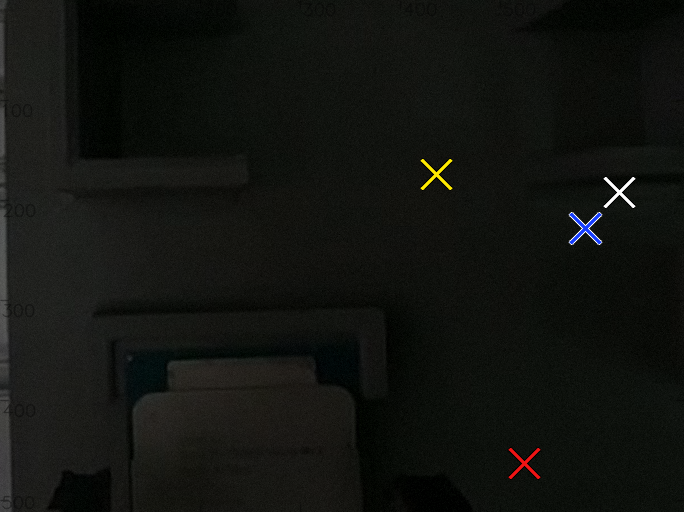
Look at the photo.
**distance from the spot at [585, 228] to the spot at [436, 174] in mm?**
34

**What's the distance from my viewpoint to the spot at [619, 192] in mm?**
200

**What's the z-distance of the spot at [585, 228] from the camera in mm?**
199

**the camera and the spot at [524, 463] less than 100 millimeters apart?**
no

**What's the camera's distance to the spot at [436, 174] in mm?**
193

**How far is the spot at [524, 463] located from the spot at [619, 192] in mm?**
61

